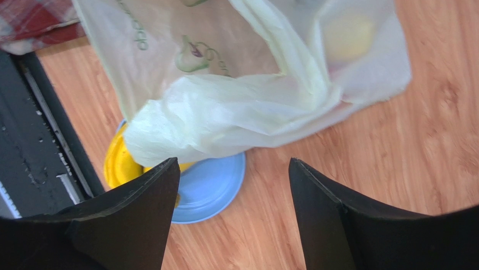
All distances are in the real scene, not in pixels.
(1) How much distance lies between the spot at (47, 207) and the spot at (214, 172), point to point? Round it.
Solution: 29 centimeters
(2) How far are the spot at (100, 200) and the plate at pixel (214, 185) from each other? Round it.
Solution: 31 centimeters
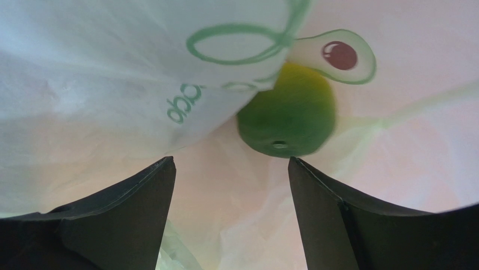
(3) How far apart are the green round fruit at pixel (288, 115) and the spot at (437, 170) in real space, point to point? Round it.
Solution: 20 centimeters
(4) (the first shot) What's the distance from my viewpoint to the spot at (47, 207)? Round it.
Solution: 41 centimeters
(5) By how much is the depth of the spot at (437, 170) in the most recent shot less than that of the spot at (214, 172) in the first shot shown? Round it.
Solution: 13 centimeters
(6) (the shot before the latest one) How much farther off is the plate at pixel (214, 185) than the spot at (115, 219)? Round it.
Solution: 32 centimeters
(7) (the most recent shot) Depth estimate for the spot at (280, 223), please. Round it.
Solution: 25 centimeters
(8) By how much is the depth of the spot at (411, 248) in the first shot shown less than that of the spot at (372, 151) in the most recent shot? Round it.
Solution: 19 centimeters
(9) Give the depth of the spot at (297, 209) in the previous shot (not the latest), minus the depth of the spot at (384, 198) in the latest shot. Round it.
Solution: -13 centimeters
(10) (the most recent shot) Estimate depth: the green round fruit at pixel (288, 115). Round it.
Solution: 17 centimeters
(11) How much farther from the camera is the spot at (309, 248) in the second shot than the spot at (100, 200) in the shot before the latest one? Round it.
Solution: 3 centimeters
